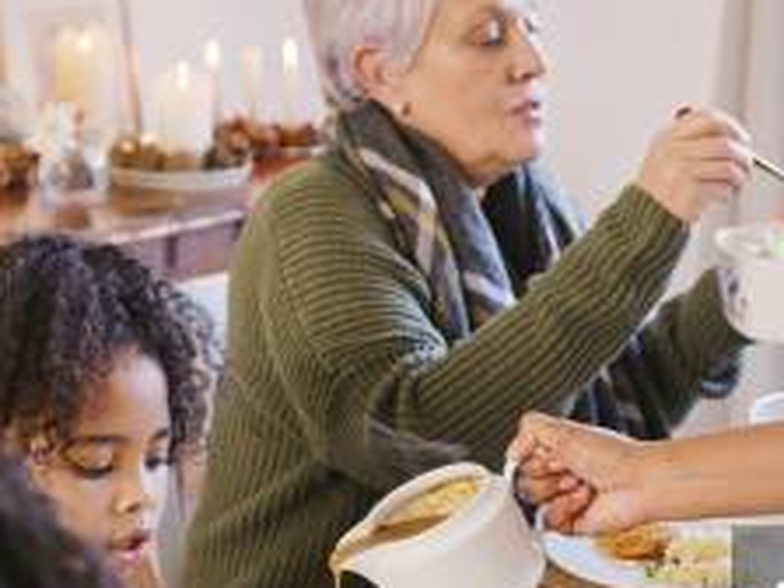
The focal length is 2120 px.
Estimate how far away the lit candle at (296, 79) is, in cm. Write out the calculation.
Endpoints: (292, 36), (294, 123)
Physical span ≈ 15.6 cm
Apparent span = √((294 − 292)² + (123 − 36)²) = 87 px
Distance from the camera = focal length × physical span / apparent span = 2120 × 15.6 / 87 = 380.1 cm
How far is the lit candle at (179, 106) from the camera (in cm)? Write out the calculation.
Endpoints: (183, 59), (183, 150)
Physical span ≈ 14.6 cm
Apparent span = 150 − 59 = 91 px
Distance from the camera = focal length × physical span / apparent span = 2120 × 14.6 / 91 = 340.1 cm
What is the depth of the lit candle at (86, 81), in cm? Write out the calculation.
Endpoints: (78, 25), (84, 123)
Physical span ≈ 16.4 cm
Apparent span = √((84 − 78)² + (123 − 25)²) = 98 px
Distance from the camera = focal length × physical span / apparent span = 2120 × 16.4 / 98 = 354.8 cm
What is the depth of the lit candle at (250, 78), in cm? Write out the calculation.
Endpoints: (249, 45), (252, 119)
Physical span ≈ 12.9 cm
Apparent span = √((252 − 249)² + (119 − 45)²) = 74 px
Distance from the camera = focal length × physical span / apparent span = 2120 × 12.9 / 74 = 369.6 cm
